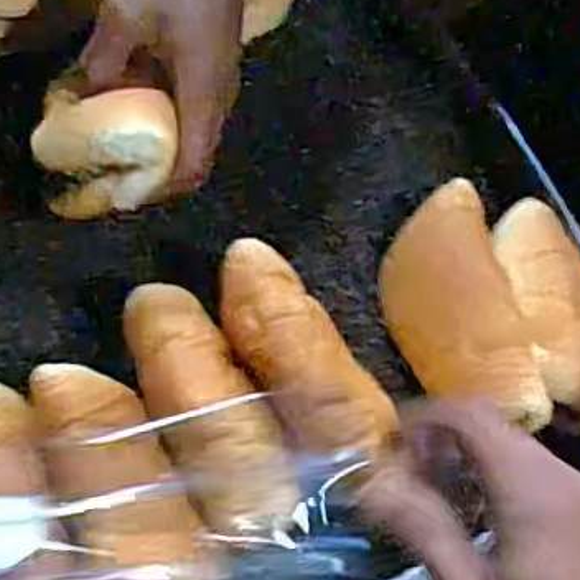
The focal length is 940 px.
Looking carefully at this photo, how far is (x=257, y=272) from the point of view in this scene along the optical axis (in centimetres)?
50.8

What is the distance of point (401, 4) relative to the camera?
70.2 centimetres

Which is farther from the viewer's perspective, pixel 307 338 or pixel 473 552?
pixel 307 338

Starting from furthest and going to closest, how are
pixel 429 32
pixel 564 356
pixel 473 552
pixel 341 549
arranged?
pixel 429 32 → pixel 564 356 → pixel 341 549 → pixel 473 552

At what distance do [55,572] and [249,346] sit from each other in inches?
5.74

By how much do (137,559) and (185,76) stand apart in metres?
0.245

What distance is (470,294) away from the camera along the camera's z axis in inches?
20.28

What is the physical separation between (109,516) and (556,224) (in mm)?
319

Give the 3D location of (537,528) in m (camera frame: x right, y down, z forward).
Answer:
(0.088, 0.084, 0.326)

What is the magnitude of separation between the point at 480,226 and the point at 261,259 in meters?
0.134

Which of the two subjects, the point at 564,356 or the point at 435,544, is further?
the point at 564,356

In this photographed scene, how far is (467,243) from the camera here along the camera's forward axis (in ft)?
1.733

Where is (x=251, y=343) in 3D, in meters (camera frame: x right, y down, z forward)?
(-0.020, 0.028, 0.492)

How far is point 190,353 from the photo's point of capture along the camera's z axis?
0.489 m

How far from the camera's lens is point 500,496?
329 mm

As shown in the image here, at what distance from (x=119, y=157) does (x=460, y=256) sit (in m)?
0.194

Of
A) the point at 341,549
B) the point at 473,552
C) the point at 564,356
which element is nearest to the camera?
the point at 473,552

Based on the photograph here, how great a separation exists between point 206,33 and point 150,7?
3.3 centimetres

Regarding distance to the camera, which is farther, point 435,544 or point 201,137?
point 201,137

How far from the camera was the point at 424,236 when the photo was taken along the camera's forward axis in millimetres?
542

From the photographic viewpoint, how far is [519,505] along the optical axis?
328 millimetres

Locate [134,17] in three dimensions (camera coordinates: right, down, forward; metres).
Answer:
(-0.078, -0.138, 0.485)

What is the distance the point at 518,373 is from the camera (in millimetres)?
501
